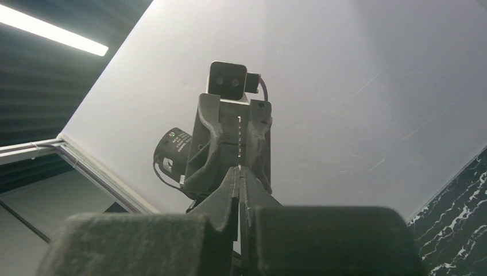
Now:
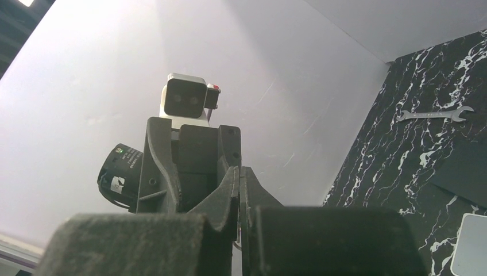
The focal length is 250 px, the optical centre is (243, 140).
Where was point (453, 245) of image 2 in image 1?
out of view
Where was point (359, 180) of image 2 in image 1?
[468, 212]
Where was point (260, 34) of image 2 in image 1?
[375, 15]
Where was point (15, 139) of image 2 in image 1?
[127, 94]
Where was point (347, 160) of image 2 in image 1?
[455, 182]
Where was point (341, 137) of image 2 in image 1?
[452, 153]
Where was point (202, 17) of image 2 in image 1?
out of view
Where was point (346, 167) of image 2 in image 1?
[451, 189]
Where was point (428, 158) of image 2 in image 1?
out of view
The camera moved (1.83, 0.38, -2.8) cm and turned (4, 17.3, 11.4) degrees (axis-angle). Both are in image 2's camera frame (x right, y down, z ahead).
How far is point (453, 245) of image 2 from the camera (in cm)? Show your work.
Match in image 1: out of view, so can't triangulate
Depth ≈ 42.3 cm
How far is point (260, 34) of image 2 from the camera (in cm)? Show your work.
Match in image 1: (375, 15)
Lens distortion: small
Corrected for the turn = (375, 15) rotated by (-4, -17.3, -11.4) degrees = (266, 32)
Parallax in x = 266 - 260 = 6 px, too small to triangulate
Depth ≈ 77.9 cm
